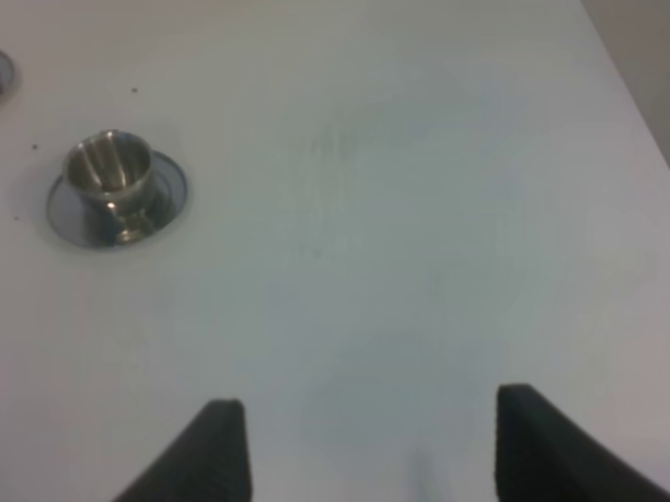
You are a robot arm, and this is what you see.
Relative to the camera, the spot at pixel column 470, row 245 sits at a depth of 18 inches.
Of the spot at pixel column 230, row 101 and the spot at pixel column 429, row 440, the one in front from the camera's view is the spot at pixel column 429, row 440.
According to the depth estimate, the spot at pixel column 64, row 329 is 16 inches from the camera.
